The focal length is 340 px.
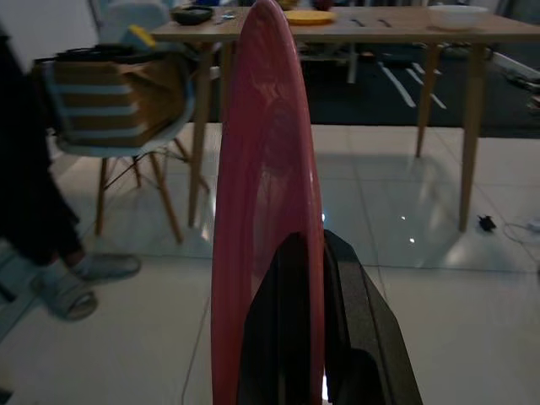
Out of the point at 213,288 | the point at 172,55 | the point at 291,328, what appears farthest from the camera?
the point at 172,55

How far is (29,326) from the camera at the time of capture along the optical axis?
3.221 feet

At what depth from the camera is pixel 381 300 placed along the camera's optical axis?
2.91 inches

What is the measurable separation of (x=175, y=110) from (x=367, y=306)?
116.4 cm

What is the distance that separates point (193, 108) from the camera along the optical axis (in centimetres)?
120.9

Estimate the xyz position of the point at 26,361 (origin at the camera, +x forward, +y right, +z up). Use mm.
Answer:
(896, -645, -429)

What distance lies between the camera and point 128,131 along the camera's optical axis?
96.9 centimetres

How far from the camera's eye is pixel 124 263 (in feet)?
3.725

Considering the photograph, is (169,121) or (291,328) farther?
(169,121)

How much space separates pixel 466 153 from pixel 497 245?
35.9 cm

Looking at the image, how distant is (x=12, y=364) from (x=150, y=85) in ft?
2.744

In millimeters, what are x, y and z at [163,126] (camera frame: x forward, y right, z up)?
(1085, -344, 228)

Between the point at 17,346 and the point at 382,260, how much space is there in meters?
1.112

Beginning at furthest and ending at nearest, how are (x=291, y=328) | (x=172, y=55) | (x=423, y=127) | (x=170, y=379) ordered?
(x=423, y=127)
(x=172, y=55)
(x=170, y=379)
(x=291, y=328)

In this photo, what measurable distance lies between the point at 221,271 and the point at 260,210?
0.050 metres

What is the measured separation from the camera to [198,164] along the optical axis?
4.016 ft

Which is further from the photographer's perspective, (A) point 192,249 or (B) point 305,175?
(A) point 192,249

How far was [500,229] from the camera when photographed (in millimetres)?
1270

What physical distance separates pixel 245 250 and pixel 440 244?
1202 mm

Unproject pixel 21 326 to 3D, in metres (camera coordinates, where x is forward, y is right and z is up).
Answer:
(0.982, -0.722, -0.369)

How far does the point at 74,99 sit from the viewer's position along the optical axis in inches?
37.08

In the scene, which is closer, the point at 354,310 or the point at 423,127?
the point at 354,310

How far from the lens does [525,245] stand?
1192 millimetres
